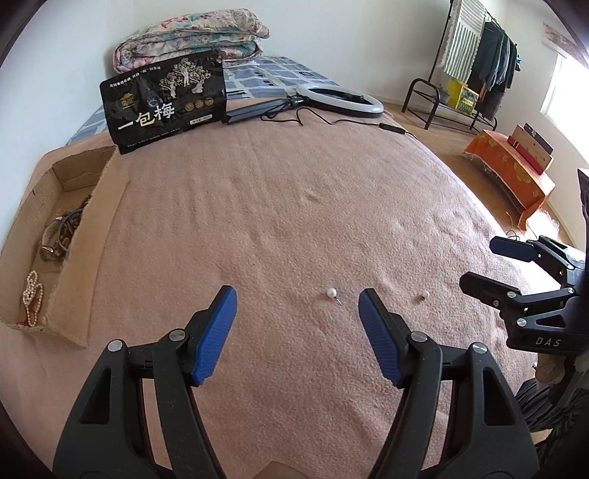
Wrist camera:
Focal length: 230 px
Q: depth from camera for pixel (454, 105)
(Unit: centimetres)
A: About 146.4 cm.
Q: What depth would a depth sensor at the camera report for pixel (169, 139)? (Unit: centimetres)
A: About 35.2 cm.
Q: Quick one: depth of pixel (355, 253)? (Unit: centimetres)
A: About 23.7 cm.
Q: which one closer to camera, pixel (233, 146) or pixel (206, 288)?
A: Pixel (206, 288).
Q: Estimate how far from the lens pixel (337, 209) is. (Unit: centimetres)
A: About 27.4 cm.
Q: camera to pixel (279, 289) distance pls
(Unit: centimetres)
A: About 20.2 cm.
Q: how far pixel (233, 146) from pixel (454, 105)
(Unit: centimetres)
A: About 219.0 cm.
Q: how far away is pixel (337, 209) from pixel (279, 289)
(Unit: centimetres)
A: About 12.6 cm.
